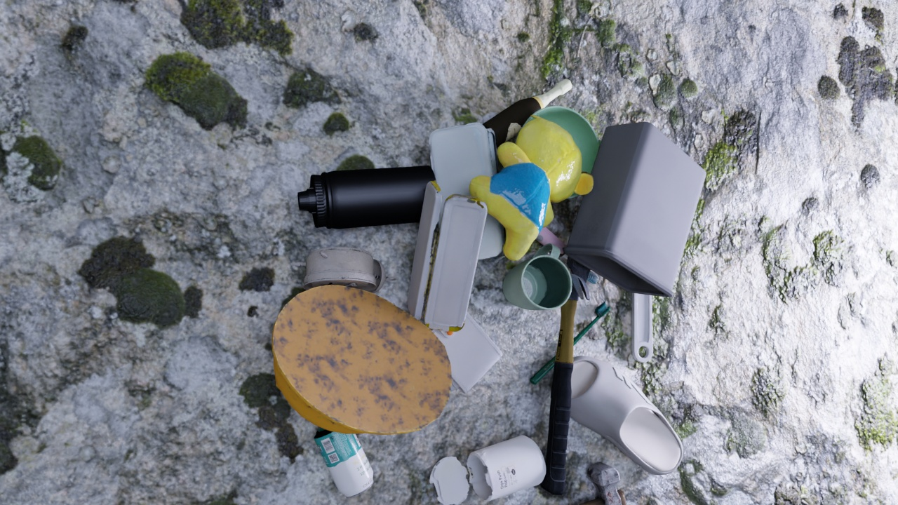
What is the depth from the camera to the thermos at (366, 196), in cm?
95.8
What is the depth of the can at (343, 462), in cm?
91.7
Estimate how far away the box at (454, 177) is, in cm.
101.4
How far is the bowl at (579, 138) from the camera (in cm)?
105.9
